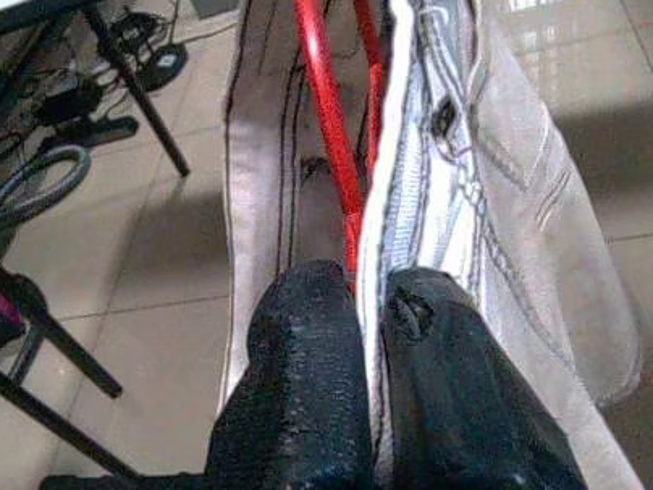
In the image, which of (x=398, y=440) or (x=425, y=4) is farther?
(x=425, y=4)

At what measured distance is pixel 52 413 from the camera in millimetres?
882

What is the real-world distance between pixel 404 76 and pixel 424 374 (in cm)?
4.8

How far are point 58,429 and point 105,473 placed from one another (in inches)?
9.67

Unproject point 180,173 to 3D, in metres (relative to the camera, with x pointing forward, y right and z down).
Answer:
(1.532, -0.340, -0.166)

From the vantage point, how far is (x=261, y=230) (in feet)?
0.482

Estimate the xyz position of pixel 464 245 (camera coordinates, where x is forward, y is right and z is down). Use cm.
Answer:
(10.5, 2.2, 0.0)

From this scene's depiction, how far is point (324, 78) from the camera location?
8.9 cm

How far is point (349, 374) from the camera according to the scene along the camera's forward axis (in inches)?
2.66

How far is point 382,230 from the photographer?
88mm

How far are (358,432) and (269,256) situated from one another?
8.6 centimetres

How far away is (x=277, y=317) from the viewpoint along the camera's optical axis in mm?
73

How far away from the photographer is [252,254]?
14.7 centimetres

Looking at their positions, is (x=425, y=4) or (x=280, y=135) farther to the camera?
(x=280, y=135)

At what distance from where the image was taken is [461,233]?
0.105m

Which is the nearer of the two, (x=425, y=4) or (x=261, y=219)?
(x=425, y=4)

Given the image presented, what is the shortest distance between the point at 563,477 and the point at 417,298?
25 mm

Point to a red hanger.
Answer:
(320,67)
